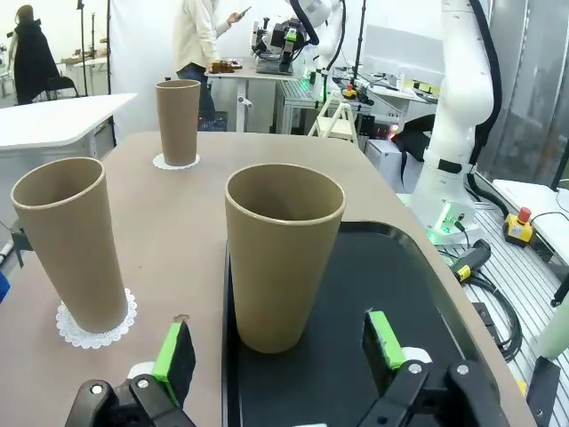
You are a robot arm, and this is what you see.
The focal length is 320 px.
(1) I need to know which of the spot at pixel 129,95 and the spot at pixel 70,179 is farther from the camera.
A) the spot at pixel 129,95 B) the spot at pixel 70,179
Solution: A) the spot at pixel 129,95
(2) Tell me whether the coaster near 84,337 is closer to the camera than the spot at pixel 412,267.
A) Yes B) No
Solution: A) Yes
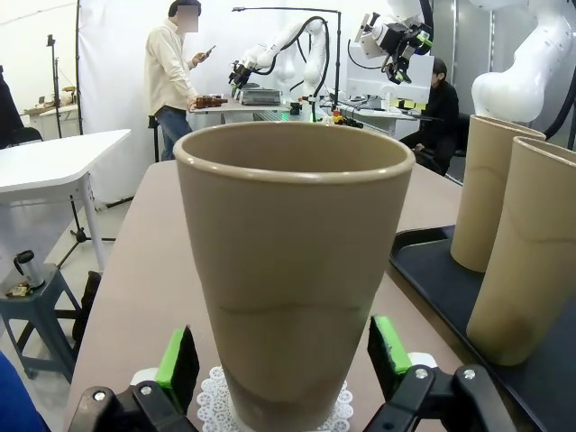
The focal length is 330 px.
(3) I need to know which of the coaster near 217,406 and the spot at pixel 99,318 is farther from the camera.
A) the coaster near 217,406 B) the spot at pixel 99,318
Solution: B) the spot at pixel 99,318
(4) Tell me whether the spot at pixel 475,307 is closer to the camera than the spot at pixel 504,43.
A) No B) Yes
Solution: B) Yes
